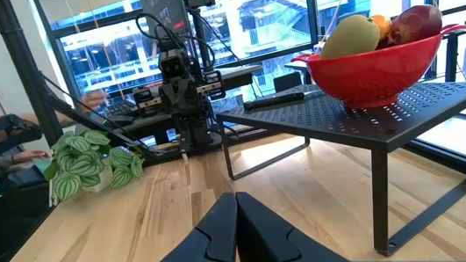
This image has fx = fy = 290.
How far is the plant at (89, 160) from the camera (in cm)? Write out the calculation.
True span ≈ 18.6 cm
Edges: (45, 171), (128, 152)
Span in pixels = √((128 - 45)² + (171 - 152)²) = 85 px
Distance from the camera = focal length × true span / span in pixels = 290 × 18.6 / 85 = 63.5 cm
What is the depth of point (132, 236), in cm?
46.5
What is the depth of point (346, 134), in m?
0.299
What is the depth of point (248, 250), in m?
0.081
